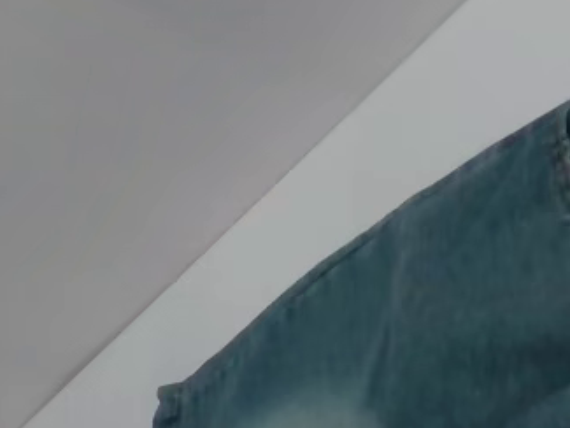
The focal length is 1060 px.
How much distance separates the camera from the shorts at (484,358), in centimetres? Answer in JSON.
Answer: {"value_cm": 39.7}
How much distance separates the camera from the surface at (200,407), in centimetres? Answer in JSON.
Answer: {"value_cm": 62.1}
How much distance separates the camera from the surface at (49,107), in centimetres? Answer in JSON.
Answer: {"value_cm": 59.2}
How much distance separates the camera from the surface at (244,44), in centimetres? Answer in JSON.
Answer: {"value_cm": 55.0}
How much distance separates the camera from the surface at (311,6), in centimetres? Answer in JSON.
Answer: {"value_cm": 52.7}
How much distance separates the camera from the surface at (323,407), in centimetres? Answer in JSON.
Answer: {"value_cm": 50.4}
